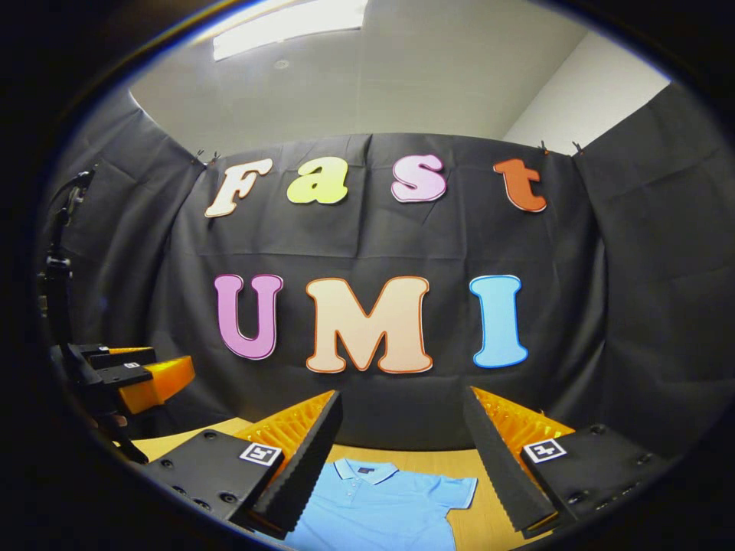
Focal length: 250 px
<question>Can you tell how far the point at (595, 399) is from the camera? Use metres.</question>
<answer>It's 0.484 m away.</answer>
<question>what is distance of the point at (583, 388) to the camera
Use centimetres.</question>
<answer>Roughly 51.6 cm from the viewpoint.</answer>
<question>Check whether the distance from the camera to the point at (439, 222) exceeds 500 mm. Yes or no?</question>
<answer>Yes</answer>
